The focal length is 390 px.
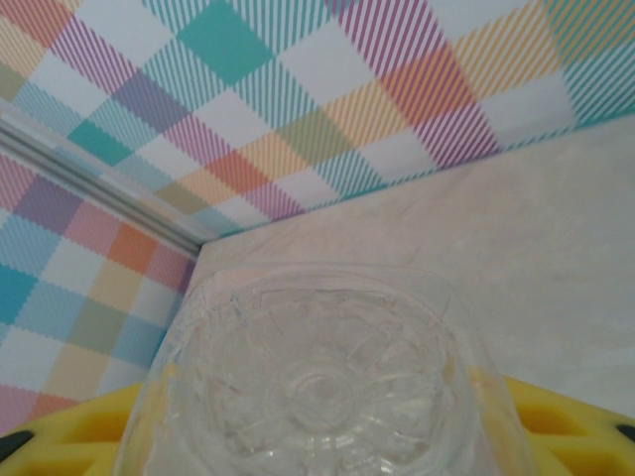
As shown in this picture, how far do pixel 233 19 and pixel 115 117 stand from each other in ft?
0.949

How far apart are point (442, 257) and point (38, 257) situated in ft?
2.234

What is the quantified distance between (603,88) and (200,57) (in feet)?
1.523

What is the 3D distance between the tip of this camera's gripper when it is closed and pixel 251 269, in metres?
0.637

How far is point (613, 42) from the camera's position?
14.92 inches

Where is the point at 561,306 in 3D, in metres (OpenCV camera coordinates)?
(0.239, 0.065, 0.372)

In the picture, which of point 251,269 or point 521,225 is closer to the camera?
point 521,225

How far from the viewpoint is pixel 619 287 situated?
349 mm

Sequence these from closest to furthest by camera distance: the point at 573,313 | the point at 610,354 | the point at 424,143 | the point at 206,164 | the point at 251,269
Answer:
the point at 610,354 < the point at 573,313 < the point at 424,143 < the point at 206,164 < the point at 251,269

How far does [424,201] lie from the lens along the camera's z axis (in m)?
0.544

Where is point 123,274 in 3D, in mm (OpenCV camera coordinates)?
(-391, 72, 802)

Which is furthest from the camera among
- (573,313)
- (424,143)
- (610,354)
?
(424,143)

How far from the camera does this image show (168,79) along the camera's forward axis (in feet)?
1.717

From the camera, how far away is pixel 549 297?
0.382 metres

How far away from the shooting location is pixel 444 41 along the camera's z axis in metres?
0.409

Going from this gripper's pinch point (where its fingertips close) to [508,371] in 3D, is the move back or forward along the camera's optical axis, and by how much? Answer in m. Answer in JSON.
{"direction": "forward", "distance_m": 0.280}

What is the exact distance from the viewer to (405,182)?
587mm

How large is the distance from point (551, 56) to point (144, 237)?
0.788 meters

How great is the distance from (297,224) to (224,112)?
0.235m

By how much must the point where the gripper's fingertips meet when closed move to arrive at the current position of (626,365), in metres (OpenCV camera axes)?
(0.259, 0.069, 0.228)

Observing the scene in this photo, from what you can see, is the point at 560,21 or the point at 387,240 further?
the point at 387,240

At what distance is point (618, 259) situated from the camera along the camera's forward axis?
361 mm

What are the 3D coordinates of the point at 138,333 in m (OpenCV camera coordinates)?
(-0.360, 0.195, 0.801)

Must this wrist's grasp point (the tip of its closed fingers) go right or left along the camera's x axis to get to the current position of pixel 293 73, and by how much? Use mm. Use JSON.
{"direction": "left", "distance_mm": 26}

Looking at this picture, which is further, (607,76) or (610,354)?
(607,76)

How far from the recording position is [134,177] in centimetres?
74.3

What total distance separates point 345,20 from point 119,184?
0.574 m
